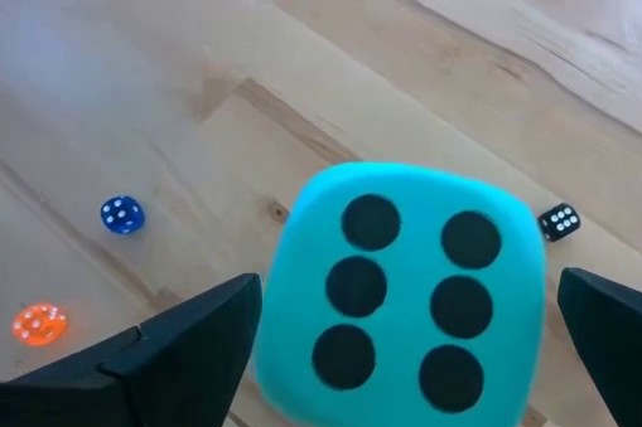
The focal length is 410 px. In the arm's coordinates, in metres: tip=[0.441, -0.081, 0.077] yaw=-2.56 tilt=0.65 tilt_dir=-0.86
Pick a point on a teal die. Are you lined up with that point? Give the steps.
Teal die: pixel (402, 302)
Going straight down, the gripper lands at: (421, 294)
Error right in the picture ≈ -0.004 m
Error up in the picture ≈ -0.003 m
Picture right, in the arm's axes = (cos(yaw), sin(yaw)) = (cos(-2.56), sin(-2.56)) = (-0.836, -0.549)
Picture up, in the arm's axes = (-sin(yaw), cos(yaw)) = (0.549, -0.836)
Move = error right × picture right + error up × picture up = -0.004 × (-0.836, -0.549) + (-0.003) × (0.549, -0.836) = (0.002, 0.005) m
Goal = tip + move = (0.441, -0.081) + (0.002, 0.005) = (0.443, -0.076) m
Length of the move = √(0.002² + 0.005²) = 0.005 m
Lined up (within 0.02 m)? 0.005 < 0.02, so yes
